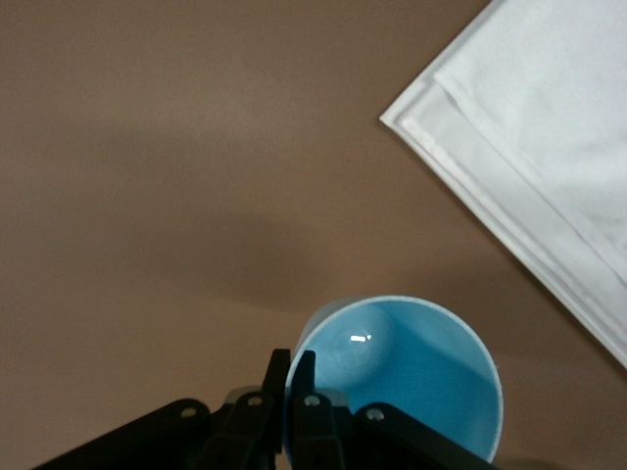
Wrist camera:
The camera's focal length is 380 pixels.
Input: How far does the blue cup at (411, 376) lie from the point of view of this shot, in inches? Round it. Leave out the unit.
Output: 7
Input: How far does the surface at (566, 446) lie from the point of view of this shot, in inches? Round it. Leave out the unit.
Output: 12
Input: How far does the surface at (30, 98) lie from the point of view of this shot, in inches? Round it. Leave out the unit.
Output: 11
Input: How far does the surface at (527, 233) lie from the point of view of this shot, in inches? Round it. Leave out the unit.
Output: 11
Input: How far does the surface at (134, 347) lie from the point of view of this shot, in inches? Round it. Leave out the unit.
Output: 12
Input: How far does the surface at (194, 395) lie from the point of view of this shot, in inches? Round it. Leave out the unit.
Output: 12
